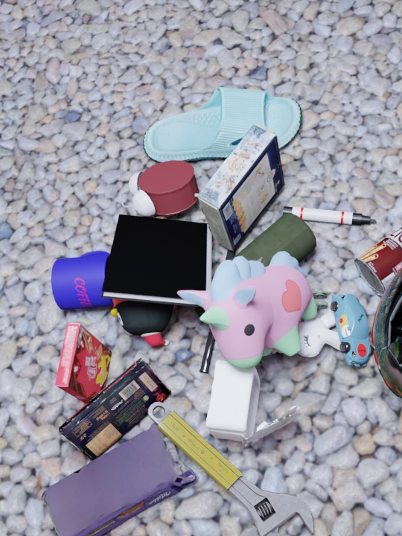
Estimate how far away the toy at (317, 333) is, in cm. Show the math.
Opposite edges: (330, 310), (299, 354)
Actual span across the view: about 7.9 cm
Apparent span = sqrt((330 - 299)^2 + (354 - 310)^2) = 54 px
Focal length: about 680 px
Distance = focal length * actual span / apparent span = 680 * 7.9 / 54 = 99.5 cm
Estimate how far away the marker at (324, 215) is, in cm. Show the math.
Opposite edges: (283, 212), (375, 221)
Actual span across the view: about 14.6 cm
Apparent span = sqrt((375 - 283)^2 + (221 - 212)^2) = 92 px
Distance = focal length * actual span / apparent span = 680 * 14.6 / 92 = 107.9 cm
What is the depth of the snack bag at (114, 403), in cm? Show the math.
Opposite edges: (74, 445), (156, 375)
Actual span across the view: about 15.5 cm
Apparent span = sqrt((156 - 74)^2 + (445 - 375)^2) = 108 px
Distance = focal length * actual span / apparent span = 680 * 15.5 / 108 = 97.6 cm
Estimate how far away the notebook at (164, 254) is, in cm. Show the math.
Opposite edges: (105, 266), (212, 266)
Actual span across the view: about 15.9 cm
Apparent span = 212 - 105 = 107 px
Distance = focal length * actual span / apparent span = 680 * 15.9 / 107 = 101.0 cm
